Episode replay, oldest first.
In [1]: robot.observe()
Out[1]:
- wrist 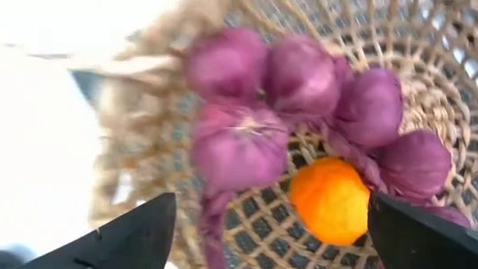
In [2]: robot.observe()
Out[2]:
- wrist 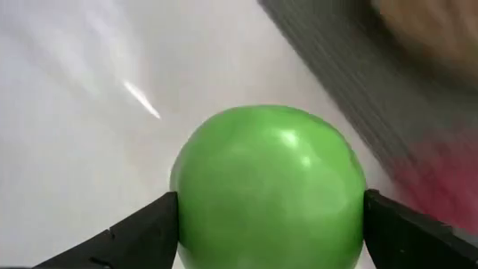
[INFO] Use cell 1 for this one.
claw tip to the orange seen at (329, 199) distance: 9.2 cm
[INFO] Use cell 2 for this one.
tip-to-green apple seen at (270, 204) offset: Left 0.5 cm / up 1.2 cm / back 1.8 cm
